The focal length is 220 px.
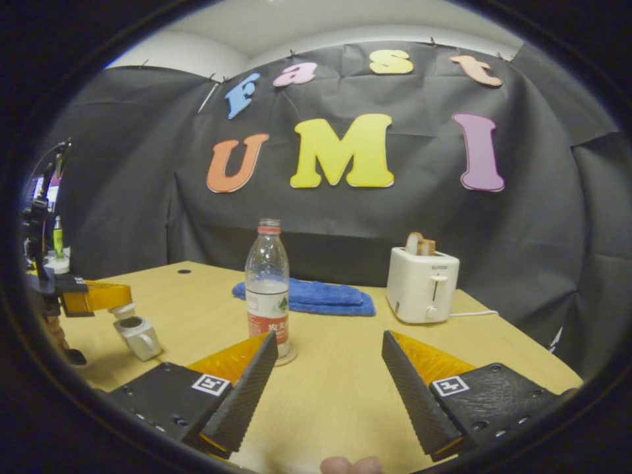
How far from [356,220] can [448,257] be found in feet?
1.047

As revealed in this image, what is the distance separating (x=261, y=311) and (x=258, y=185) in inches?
25.32

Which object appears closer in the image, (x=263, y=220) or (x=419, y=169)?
(x=263, y=220)

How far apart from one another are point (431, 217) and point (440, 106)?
483 millimetres

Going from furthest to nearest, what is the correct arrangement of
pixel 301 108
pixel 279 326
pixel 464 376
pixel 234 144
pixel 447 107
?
pixel 234 144
pixel 301 108
pixel 447 107
pixel 279 326
pixel 464 376

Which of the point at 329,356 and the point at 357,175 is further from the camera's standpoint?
the point at 357,175

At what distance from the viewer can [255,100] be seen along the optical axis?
86.3 centimetres

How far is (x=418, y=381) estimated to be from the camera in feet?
0.222

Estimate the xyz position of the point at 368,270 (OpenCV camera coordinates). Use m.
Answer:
(0.170, 0.126, 0.666)

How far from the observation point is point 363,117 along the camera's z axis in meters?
0.634

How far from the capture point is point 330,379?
23.2 centimetres

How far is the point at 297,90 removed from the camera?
0.751 meters

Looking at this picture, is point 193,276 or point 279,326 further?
point 193,276

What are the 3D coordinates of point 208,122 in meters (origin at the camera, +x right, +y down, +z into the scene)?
(-0.679, -0.791, 0.988)

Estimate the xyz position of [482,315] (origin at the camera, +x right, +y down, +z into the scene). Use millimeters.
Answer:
(422, 229, 377)

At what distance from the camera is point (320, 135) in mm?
691

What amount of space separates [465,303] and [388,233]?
1.121ft

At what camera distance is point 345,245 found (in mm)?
668

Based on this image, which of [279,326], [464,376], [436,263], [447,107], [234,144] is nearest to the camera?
[464,376]

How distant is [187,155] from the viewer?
101.7 cm

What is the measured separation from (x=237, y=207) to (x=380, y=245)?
0.581 m

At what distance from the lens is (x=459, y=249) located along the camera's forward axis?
0.537m

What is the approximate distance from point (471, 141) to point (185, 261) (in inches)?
52.75
